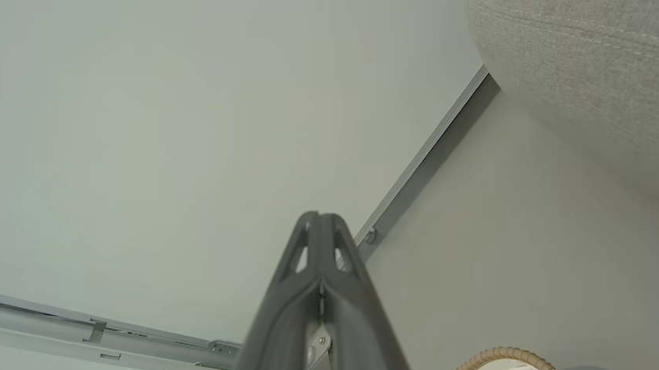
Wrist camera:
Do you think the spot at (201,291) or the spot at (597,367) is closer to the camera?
the spot at (597,367)
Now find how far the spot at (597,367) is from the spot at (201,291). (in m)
around 0.684 m
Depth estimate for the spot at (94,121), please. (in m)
around 0.579 m
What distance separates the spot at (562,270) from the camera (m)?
around 0.508 m
